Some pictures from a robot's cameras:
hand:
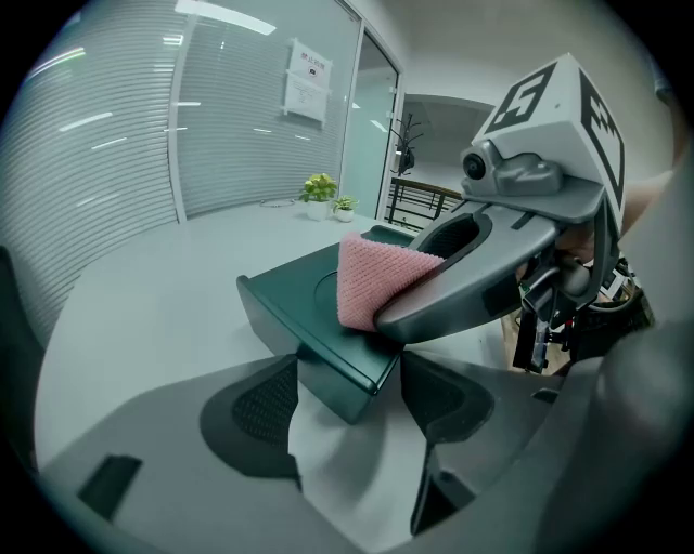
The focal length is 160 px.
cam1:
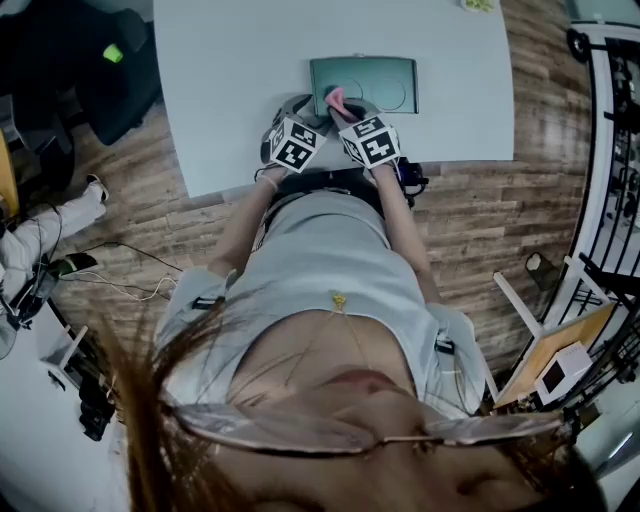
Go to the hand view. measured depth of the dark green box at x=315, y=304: 0.122 metres
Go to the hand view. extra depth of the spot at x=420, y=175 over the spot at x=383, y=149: 1.856 metres
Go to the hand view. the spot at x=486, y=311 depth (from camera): 0.069 metres
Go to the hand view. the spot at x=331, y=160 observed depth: 1.024 metres
